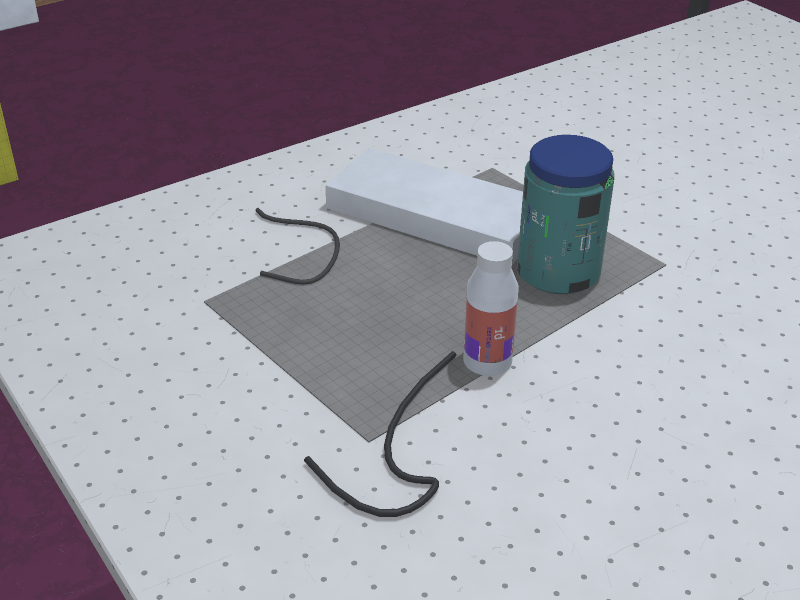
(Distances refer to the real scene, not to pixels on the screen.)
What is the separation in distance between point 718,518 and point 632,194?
1.581 ft

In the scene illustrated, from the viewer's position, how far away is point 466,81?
3.483 meters

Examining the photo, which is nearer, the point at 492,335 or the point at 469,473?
the point at 469,473

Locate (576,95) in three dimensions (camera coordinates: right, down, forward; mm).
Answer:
(232, -268, 1449)

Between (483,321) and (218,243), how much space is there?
0.346 m

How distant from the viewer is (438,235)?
1.165 meters

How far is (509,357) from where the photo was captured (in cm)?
100.3

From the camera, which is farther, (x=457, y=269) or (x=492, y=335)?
(x=457, y=269)

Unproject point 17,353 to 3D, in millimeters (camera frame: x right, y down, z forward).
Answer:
(-356, 50, 1029)

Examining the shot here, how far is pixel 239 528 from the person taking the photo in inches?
33.95

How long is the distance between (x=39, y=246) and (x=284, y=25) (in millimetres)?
2798

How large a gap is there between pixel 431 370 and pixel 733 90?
0.707 meters

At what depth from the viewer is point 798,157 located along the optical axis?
1323 millimetres

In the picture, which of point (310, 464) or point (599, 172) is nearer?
point (310, 464)

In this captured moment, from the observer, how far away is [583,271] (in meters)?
1.083

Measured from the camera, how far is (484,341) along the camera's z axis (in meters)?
0.981

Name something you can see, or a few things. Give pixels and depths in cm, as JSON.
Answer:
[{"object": "jar", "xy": [565, 213], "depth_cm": 103.8}]

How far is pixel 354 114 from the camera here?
330.6 centimetres
